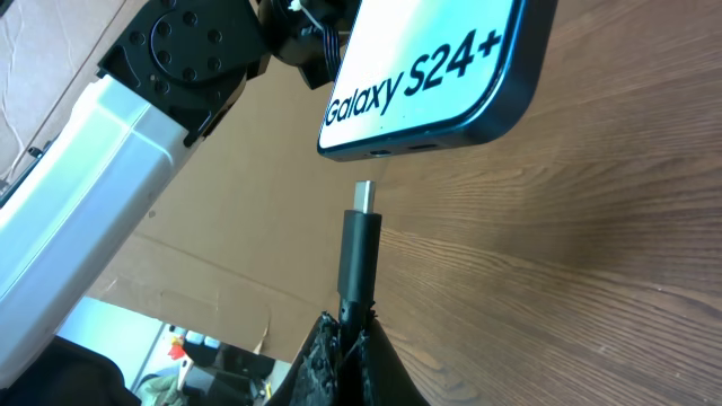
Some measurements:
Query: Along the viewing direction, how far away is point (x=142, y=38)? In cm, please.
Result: Point (x=142, y=38) has a depth from the camera of 18.3 centimetres.
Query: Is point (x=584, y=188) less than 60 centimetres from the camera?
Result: Yes.
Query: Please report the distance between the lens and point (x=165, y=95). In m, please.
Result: From the viewpoint of this photo, point (x=165, y=95) is 0.190 metres away.
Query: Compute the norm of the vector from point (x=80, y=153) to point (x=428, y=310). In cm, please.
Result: Measured in 3D, the distance from point (x=80, y=153) to point (x=428, y=310) is 47.6 centimetres.
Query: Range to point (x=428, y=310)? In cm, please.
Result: Looking through the camera, point (x=428, y=310) is about 54.7 centimetres away.
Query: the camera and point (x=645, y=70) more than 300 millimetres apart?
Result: Yes.
